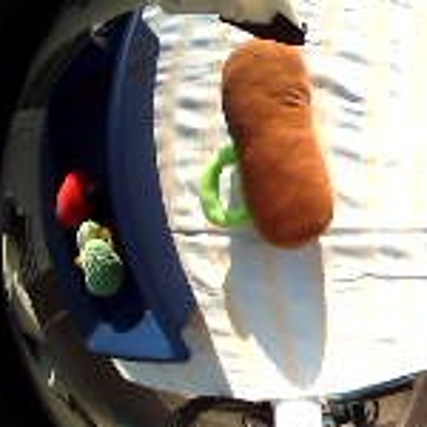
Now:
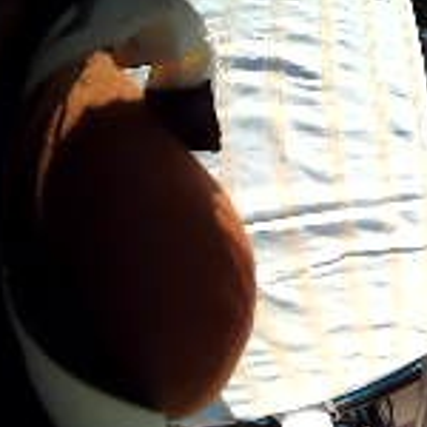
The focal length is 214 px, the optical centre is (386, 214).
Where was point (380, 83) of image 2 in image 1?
[424, 115]
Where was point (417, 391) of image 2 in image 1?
[404, 396]
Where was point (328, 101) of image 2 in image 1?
[370, 127]
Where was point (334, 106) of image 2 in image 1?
[375, 133]
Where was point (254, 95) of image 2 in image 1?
hidden
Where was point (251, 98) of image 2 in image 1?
hidden
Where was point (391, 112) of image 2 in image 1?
out of view
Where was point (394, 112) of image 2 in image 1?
out of view
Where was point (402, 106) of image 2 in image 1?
out of view
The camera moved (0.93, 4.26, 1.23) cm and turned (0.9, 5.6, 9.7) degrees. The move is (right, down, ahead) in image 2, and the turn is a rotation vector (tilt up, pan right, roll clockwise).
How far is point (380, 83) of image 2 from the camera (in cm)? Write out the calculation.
Match in image 1: (424, 115)
Lens distortion: too large to triangulate
Estimated depth ≈ 26.2 cm
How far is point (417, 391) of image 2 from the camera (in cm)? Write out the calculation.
Match in image 1: (404, 396)
Lens distortion: too large to triangulate
Estimated depth ≈ 149.3 cm
